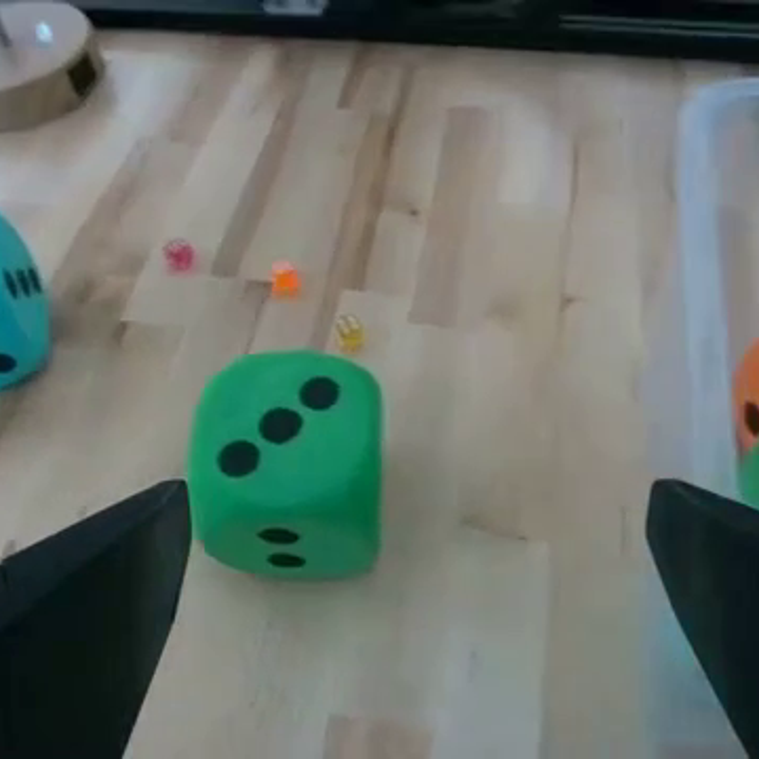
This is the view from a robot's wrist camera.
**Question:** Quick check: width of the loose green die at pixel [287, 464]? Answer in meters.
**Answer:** It's about 0.078 meters across.

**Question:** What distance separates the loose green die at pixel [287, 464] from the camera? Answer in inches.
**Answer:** Maybe 10.5 inches.

